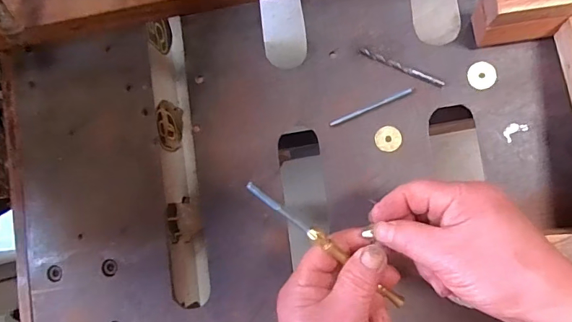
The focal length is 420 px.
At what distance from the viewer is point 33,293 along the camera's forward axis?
456 mm

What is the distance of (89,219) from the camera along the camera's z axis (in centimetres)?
45.7

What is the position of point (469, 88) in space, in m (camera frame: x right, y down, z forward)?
(0.171, -0.068, 0.397)

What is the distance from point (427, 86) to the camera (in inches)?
15.81

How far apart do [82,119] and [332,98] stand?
0.889 feet

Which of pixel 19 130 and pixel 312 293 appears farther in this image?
pixel 19 130

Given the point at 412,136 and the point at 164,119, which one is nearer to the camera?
the point at 412,136

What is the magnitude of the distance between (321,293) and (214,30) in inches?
11.63

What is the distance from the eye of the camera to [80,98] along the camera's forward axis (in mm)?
464

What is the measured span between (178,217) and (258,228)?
25.5 cm

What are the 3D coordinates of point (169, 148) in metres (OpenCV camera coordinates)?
(-0.174, -0.019, 0.633)

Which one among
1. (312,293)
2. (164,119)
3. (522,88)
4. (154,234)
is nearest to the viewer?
(312,293)

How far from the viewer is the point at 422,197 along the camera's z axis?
0.936 feet

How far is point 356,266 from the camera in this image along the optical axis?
0.958 ft

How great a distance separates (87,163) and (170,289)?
0.161 metres

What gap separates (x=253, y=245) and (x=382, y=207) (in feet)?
0.543

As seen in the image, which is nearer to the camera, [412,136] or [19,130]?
[412,136]

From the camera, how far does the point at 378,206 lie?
30.1 cm

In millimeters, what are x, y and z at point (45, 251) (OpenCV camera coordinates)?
(-262, 99, 463)

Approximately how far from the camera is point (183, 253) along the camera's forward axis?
0.621 m

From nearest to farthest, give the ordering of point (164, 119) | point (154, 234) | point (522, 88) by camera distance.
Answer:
point (522, 88) → point (154, 234) → point (164, 119)

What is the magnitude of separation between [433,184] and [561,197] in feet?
0.573

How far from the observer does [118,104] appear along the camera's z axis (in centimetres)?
45.7
